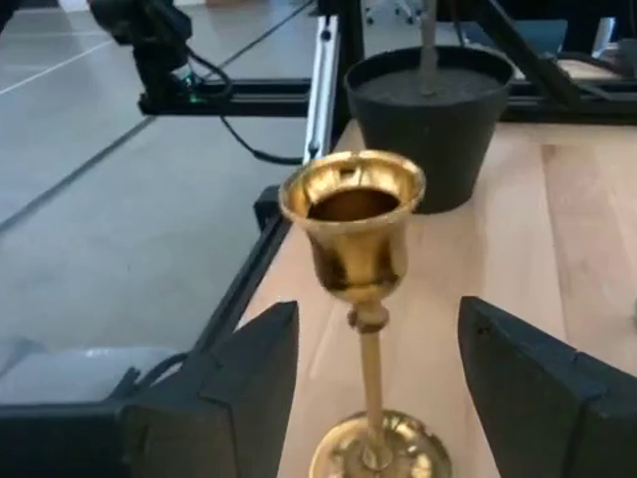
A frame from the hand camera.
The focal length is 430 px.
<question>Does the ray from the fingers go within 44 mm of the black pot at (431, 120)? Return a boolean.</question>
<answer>False</answer>
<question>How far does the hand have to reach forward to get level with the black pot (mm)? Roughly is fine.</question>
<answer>Roughly 184 mm.</answer>
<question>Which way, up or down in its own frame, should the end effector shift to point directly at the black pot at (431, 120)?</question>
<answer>Up.</answer>
